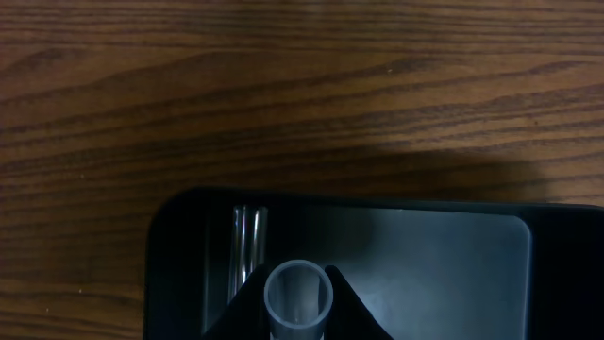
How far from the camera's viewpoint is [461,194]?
157 millimetres

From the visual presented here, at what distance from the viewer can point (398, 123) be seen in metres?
0.158

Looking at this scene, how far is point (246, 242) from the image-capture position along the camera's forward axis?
0.495 feet

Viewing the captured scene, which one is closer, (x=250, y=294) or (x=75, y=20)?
(x=250, y=294)

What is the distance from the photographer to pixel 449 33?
6.22 inches

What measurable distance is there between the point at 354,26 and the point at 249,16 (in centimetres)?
5.5

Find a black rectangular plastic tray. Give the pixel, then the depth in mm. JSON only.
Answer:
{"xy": [180, 255], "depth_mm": 134}

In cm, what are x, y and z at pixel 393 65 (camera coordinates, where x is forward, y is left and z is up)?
(15.8, -5.0, 5.4)

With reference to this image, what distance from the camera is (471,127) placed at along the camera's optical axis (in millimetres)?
157

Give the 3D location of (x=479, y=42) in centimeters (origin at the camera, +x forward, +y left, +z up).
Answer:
(15.8, -9.6, 6.7)

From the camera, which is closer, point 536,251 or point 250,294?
point 250,294

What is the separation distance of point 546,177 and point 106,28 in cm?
24.3

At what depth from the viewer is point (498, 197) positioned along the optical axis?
157mm

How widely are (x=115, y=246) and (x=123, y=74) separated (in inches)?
3.56

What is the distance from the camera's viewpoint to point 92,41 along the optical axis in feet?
0.525

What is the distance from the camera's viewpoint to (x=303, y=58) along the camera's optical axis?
0.521 ft

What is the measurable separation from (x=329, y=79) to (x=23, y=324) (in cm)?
20.6
